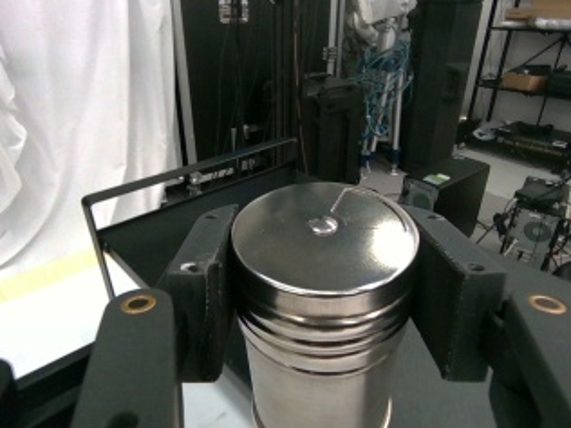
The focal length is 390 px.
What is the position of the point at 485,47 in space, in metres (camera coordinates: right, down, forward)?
(1.358, -1.132, 2.667)

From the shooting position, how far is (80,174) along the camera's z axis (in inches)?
63.80

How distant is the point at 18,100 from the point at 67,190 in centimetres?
38.4

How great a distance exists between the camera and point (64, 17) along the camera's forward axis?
141.0 centimetres

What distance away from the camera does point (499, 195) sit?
219.7 centimetres

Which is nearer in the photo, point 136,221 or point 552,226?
point 136,221

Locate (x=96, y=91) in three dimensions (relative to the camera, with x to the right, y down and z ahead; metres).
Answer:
(-0.756, -0.492, 1.555)

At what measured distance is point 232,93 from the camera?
1.989 m

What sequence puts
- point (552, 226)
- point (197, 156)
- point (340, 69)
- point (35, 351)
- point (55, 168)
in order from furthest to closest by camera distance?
point (340, 69), point (197, 156), point (55, 168), point (552, 226), point (35, 351)

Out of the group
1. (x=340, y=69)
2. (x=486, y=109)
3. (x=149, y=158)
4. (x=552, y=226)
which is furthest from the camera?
(x=486, y=109)

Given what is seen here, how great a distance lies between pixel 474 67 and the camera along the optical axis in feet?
9.187

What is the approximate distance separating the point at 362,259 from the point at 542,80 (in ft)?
9.676

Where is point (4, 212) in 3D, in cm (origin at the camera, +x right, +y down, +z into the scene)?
(-108.9, -0.7, 149.8)

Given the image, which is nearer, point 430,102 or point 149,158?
point 149,158

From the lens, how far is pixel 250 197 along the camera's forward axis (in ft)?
1.178

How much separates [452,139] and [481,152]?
54.2cm

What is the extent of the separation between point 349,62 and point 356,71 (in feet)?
0.556

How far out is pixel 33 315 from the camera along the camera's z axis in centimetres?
43.0

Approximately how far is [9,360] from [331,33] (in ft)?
7.788

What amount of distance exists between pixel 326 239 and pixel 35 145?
1.743m

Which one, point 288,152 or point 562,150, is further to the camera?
point 562,150

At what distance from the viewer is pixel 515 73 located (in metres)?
2.543

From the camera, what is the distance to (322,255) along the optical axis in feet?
0.233
